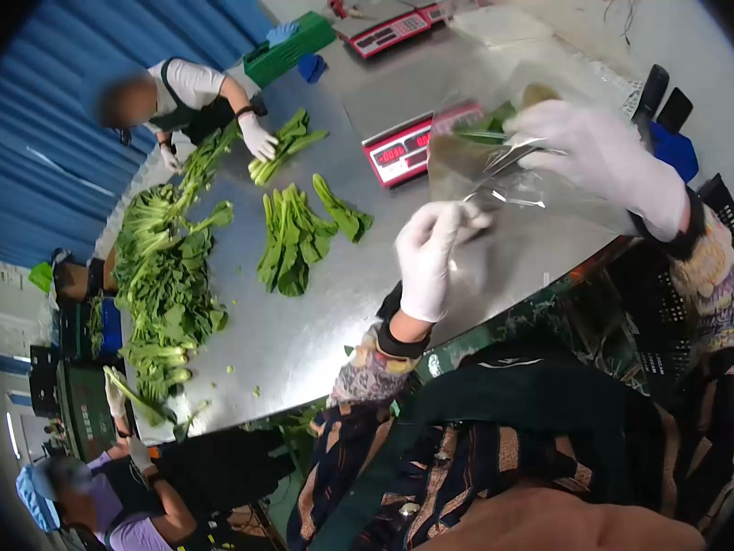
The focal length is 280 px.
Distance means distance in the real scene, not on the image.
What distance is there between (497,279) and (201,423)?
0.962m

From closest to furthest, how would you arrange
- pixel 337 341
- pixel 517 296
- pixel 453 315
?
pixel 517 296 < pixel 453 315 < pixel 337 341

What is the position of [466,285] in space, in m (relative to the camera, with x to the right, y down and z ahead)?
(0.197, 0.020, 0.532)

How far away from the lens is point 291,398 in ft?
2.019

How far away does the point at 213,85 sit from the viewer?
73.1cm

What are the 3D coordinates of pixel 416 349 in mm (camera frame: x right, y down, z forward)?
(56, 83, 305)

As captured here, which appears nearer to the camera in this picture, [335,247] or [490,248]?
[490,248]

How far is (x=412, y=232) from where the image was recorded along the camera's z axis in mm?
253

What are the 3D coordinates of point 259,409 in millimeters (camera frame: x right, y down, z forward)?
(-285, 354, 647)

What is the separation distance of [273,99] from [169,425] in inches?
64.17

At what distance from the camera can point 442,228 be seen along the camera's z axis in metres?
0.224

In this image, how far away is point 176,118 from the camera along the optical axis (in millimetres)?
883

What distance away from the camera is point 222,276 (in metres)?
0.808

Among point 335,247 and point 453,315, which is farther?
point 335,247

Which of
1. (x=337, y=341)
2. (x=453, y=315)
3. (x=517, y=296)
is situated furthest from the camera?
(x=337, y=341)

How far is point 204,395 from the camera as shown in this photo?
2.425 feet

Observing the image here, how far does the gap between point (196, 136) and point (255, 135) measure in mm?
540

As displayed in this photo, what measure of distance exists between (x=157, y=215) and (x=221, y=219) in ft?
1.728

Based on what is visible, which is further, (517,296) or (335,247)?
(335,247)

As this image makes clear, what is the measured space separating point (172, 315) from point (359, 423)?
2.729 feet

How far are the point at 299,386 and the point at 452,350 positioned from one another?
0.851 meters

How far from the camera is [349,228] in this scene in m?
0.639

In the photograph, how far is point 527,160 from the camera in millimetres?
195
